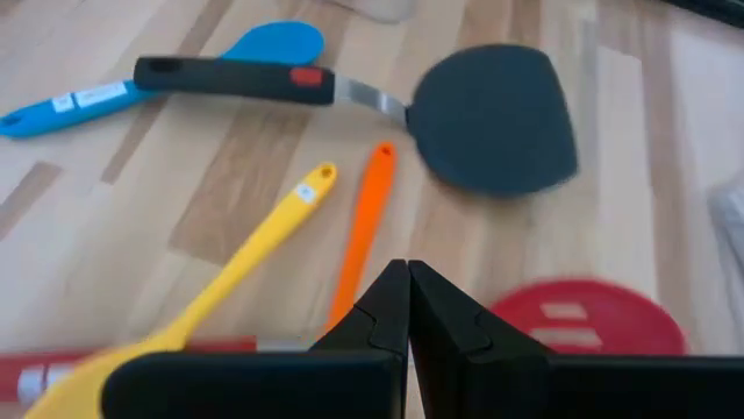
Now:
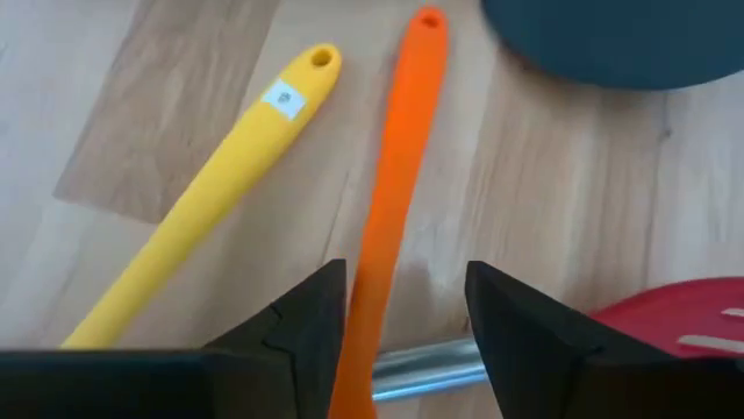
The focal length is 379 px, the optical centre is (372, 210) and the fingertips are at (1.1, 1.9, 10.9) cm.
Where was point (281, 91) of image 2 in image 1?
[303, 188]
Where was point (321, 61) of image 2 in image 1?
[325, 173]
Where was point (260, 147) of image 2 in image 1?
[291, 218]
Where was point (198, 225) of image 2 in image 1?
[252, 263]
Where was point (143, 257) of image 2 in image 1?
[215, 283]
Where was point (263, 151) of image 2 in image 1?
[293, 221]
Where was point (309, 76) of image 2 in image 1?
[319, 180]
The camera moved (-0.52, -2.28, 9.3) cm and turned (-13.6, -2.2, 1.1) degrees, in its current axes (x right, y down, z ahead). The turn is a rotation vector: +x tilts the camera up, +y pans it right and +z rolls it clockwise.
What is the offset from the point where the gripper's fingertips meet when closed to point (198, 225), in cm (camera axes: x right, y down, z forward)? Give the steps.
In image 1: (252, 263)
Lens distortion: small
With the camera's turn undone = (252, 263) rotated by (13.6, 2.2, -1.1) degrees = (269, 175)
Shift in x = 269 − 198 = 71 px
Pixels from centre = 269 − 372 = -103 px
Depth = (focal length × move right − pixels from centre × move ahead) ÷ shift = (379 × (-0.52) − (-103) × 9.3) ÷ 71 = (-197.08 − (-957.9)) ÷ 71 = 760.82 ÷ 71 = 10.7 cm
Right of the camera = (x − centre x) × depth ÷ focal length = (198 − 372) × 10.7 ÷ 379 = -4.9 cm
Down from the camera = (y − centre y) × depth ÷ focal length = (225 − 210) × 10.7 ÷ 379 = 0.4 cm
Offset = (right, down, depth) − fingertips = (-4.9, 0.4, 10.7) − (1.1, 1.9, 10.9) = (-6.0, -1.5, -0.2) cm
If I closed now, would that point be between the fingertips? no
